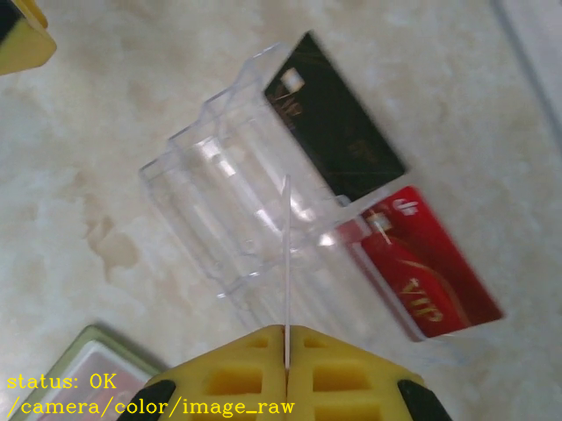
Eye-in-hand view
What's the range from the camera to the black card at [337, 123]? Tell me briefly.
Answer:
182 millimetres from the camera.
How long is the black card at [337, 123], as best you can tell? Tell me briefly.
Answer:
About 85 millimetres.
